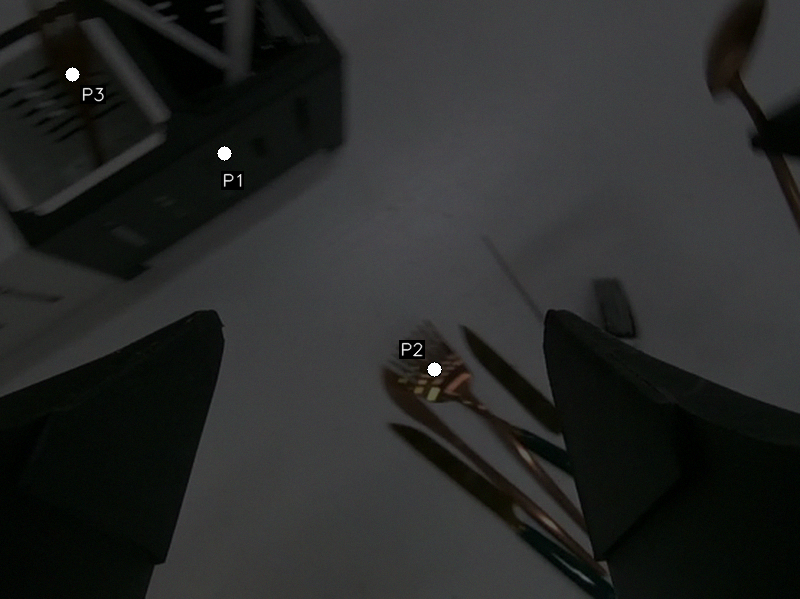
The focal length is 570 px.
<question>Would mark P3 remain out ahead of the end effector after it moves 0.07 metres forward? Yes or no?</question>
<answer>Yes</answer>
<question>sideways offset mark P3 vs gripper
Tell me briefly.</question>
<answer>0.167 metres left, roughly.</answer>
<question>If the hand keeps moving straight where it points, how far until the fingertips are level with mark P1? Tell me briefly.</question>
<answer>0.163 metres forward.</answer>
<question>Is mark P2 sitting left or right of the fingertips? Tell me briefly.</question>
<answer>Right, I think.</answer>
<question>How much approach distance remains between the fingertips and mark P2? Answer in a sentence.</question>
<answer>That'd be 0.114 metres.</answer>
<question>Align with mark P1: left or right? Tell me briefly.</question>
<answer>Looks like left.</answer>
